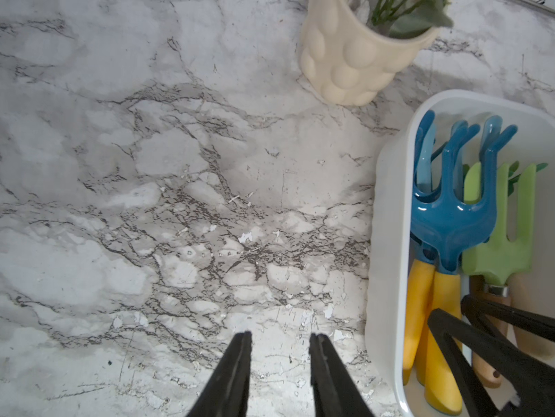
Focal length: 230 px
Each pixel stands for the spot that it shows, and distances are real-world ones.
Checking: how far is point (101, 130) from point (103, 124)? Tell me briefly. Close to 0.5 centimetres.
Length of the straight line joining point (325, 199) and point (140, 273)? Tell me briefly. 17.4 centimetres
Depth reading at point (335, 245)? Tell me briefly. 22.3 centimetres from the camera.
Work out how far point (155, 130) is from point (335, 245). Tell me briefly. Roughly 18.9 centimetres in a straight line.
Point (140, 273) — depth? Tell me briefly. Somewhere near 19.5 centimetres.
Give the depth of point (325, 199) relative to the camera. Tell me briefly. It's about 22.5 centimetres away.
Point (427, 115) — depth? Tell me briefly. The camera is 18.1 centimetres from point (427, 115).
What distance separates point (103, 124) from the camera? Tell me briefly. The camera is 20.0 centimetres from point (103, 124).
